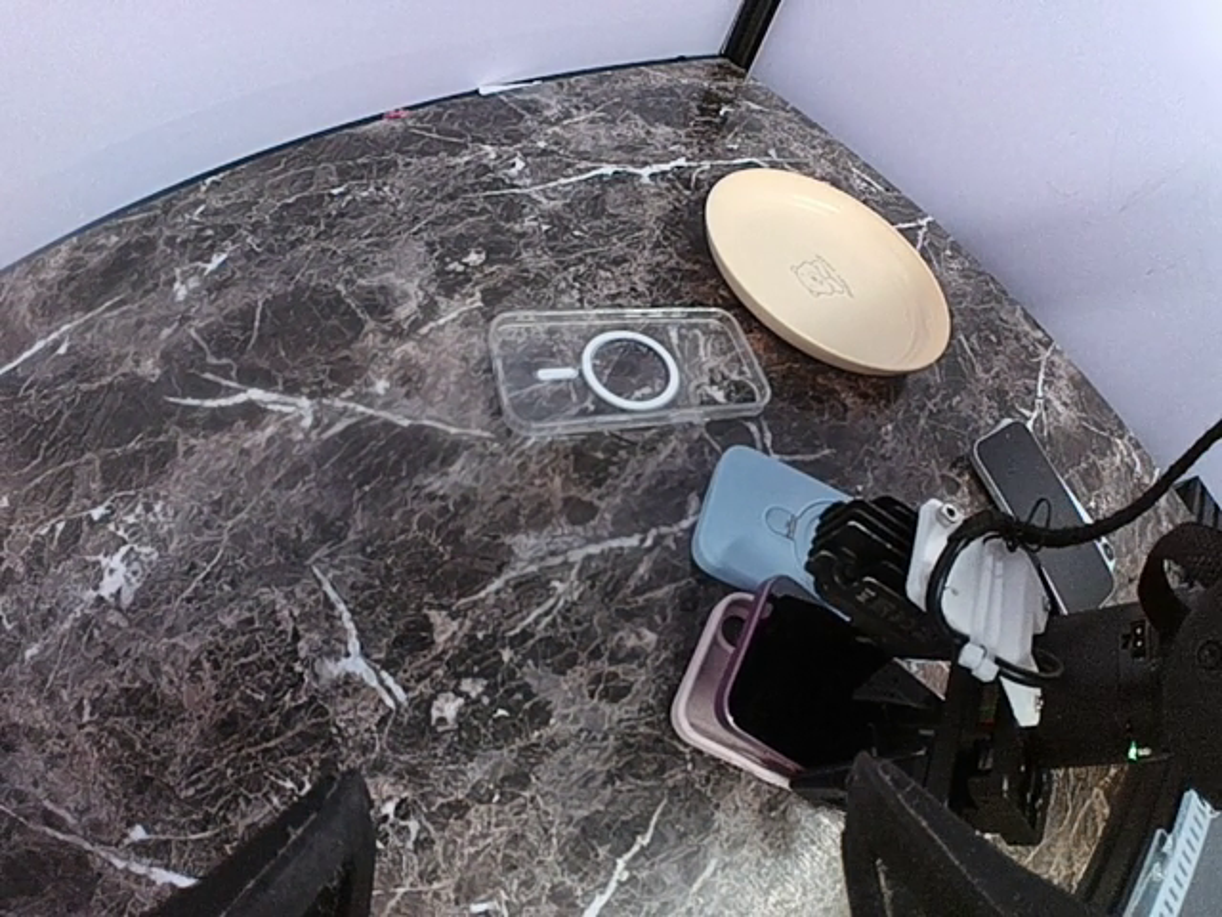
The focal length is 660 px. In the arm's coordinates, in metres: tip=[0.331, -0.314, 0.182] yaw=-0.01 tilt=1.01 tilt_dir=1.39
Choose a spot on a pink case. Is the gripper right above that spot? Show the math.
Pink case: pixel (711, 703)
Where the gripper would land: (498, 821)
Gap right in the picture ≈ 0.087 m
Gap up in the picture ≈ 0.050 m
Picture right, in the arm's axes = (cos(yaw), sin(yaw)) = (cos(-0.01), sin(-0.01)) = (1.000, -0.010)
Picture up, in the arm's axes = (-sin(yaw), cos(yaw)) = (0.010, 1.000)
Move = gap right · picture right + gap up · picture up = 0.087 · (1.000, -0.010) + 0.050 · (0.010, 1.000) = (0.087, 0.049) m
Target = tip + move = (0.331, -0.314) + (0.087, 0.049) = (0.418, -0.265) m
Length of the move = √(0.087² + 0.049²) = 0.100 m
Lined up (within 0.02 m)? 0.100 ≥ 0.02, so no
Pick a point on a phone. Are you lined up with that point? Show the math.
Phone: pixel (812, 679)
Where the gripper would land: (498, 821)
Gap right in the picture ≈ 0.124 m
Gap up in the picture ≈ 0.055 m
Picture right, in the arm's axes = (cos(yaw), sin(yaw)) = (cos(-0.01), sin(-0.01)) = (1.000, -0.010)
Picture up, in the arm's axes = (-sin(yaw), cos(yaw)) = (0.010, 1.000)
Move = gap right · picture right + gap up · picture up = 0.124 · (1.000, -0.010) + 0.055 · (0.010, 1.000) = (0.125, 0.054) m
Target = tip + move = (0.331, -0.314) + (0.125, 0.054) = (0.456, -0.260) m
Length of the move = √(0.125² + 0.054²) = 0.136 m
Lined up (within 0.02 m)? 0.136 ≥ 0.02, so no
